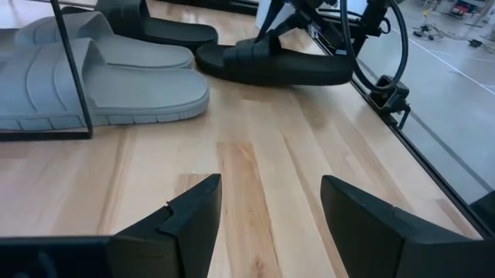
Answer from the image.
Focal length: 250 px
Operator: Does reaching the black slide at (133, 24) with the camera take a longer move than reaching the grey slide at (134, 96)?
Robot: Yes.
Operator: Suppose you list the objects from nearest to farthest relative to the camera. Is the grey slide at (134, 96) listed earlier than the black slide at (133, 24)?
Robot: Yes.
